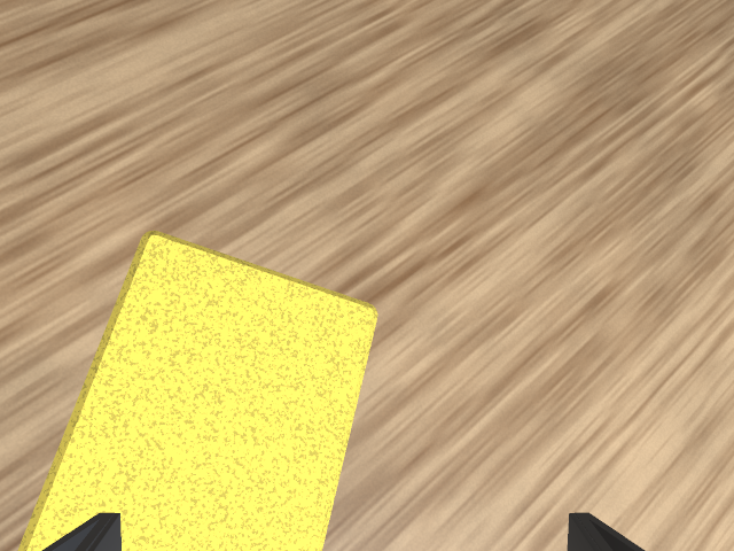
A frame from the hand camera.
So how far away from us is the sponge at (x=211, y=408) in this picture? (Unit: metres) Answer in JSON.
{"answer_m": 0.172}

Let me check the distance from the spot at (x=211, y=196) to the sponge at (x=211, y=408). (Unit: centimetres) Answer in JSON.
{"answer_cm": 7.6}

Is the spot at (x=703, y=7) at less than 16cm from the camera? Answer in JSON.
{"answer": false}

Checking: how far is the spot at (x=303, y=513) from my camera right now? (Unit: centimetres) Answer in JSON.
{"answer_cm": 17.2}

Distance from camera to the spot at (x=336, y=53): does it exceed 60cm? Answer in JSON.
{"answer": false}

